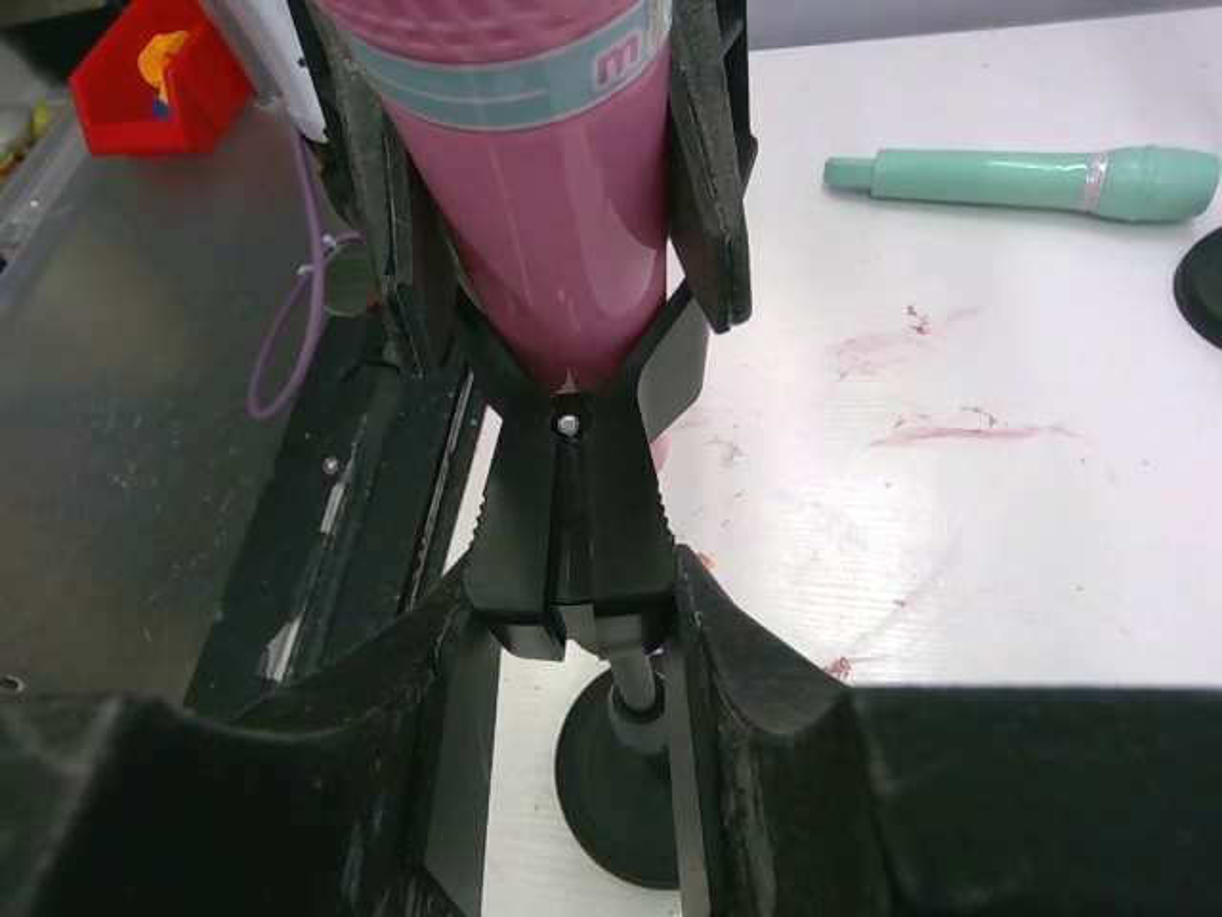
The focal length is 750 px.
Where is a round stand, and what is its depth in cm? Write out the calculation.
Pixel: (613, 791)
Edges: (602, 675), (622, 877)
Span in pixels = √((622 - 602)² + (877 - 675)²) = 203 px
Physical span ≈ 9.6 cm
Distance = focal length × physical span / span in pixels = 750 × 9.6 / 203 = 35.5 cm
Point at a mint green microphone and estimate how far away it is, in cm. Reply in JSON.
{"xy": [1135, 182], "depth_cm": 45.8}
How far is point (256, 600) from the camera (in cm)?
47.3
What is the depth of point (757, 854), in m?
0.061
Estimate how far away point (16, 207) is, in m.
0.755
